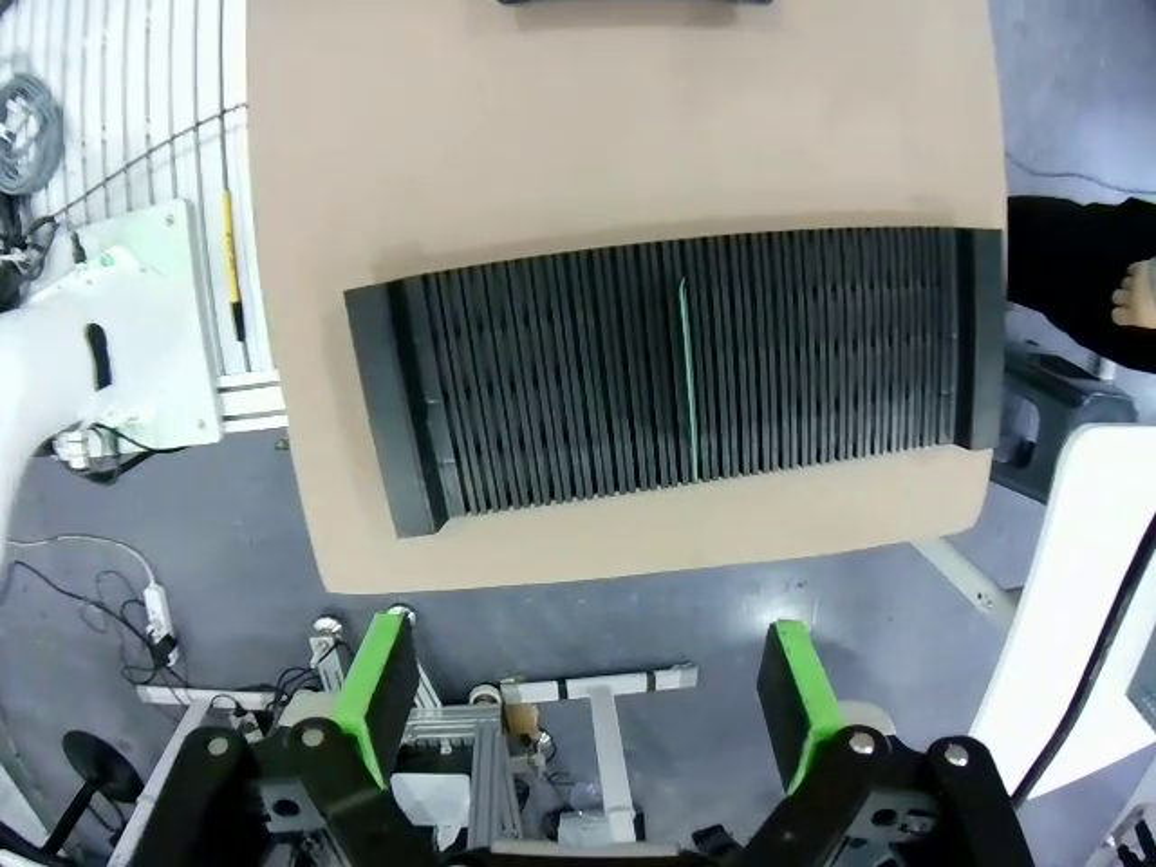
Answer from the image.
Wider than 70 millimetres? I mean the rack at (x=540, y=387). Yes.
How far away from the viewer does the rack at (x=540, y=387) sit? 443 millimetres.
